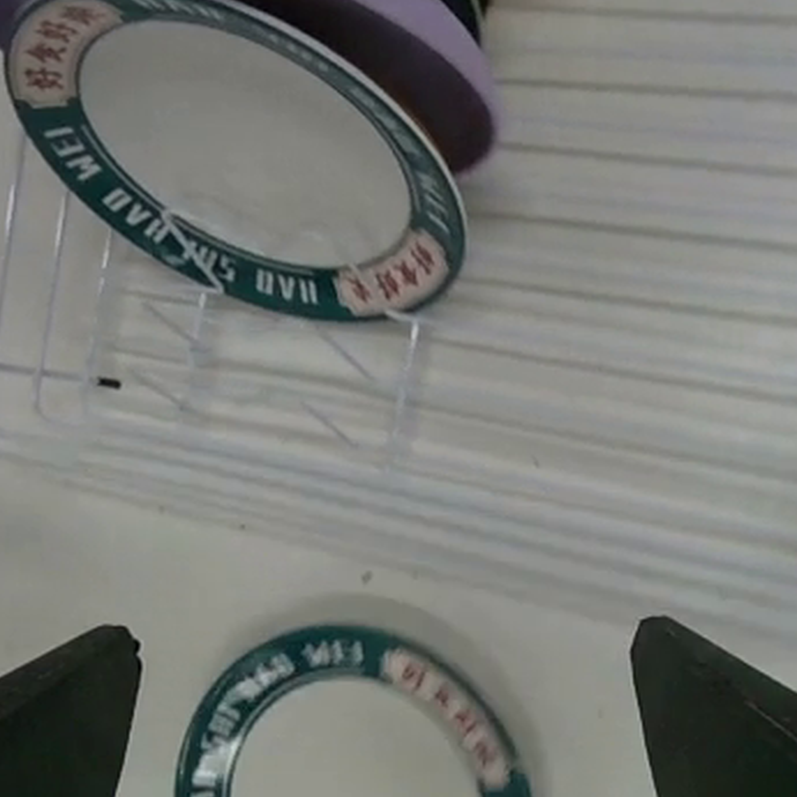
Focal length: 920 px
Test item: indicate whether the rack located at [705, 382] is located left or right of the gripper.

right

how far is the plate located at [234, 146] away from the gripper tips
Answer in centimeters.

26.2

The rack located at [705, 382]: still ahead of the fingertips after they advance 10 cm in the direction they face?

Yes.

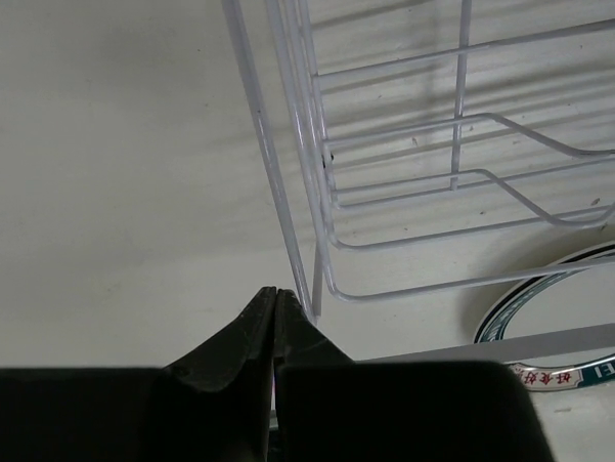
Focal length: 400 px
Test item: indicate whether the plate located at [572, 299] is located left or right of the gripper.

right

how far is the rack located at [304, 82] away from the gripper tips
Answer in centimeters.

10.6

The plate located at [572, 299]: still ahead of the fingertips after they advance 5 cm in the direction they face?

Yes.

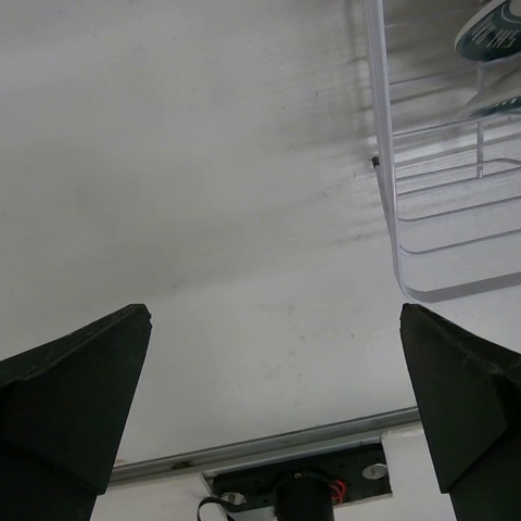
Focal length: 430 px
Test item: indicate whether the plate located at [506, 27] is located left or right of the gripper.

right

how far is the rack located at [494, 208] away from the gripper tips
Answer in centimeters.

24.2

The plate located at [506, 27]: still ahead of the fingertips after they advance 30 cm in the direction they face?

No.

